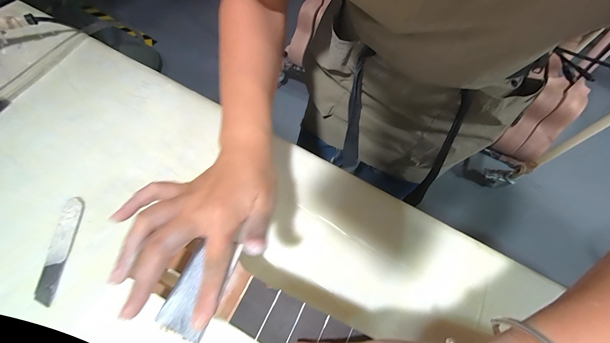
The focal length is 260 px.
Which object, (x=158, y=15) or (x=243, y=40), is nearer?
(x=243, y=40)

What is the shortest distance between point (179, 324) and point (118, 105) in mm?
294

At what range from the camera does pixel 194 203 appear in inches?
8.20

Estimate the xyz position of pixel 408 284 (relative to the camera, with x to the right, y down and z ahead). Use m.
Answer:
(0.101, 0.110, 0.252)

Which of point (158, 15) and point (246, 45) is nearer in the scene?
point (246, 45)

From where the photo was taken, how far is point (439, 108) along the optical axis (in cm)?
38.3

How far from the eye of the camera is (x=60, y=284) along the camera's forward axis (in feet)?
0.810

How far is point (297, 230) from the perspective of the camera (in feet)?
0.903

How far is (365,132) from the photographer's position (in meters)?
0.490

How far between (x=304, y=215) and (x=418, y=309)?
141mm

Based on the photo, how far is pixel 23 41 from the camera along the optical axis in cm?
40.2

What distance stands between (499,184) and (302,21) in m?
1.138

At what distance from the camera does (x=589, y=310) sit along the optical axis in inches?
5.13

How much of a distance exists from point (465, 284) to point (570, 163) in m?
2.171

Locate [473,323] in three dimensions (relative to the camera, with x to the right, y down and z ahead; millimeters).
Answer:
(155, 140, 238)

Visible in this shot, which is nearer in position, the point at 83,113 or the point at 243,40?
the point at 243,40

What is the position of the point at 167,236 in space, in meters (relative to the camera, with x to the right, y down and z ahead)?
(-0.100, 0.047, 0.188)

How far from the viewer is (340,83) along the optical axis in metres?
0.461

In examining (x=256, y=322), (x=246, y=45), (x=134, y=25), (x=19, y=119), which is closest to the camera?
(x=256, y=322)

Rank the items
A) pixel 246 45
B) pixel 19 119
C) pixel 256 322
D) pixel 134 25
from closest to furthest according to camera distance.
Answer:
pixel 256 322 → pixel 246 45 → pixel 19 119 → pixel 134 25

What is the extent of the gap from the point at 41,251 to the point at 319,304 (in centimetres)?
28.3

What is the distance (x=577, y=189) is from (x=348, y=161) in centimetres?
191.6

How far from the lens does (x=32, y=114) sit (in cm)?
33.8
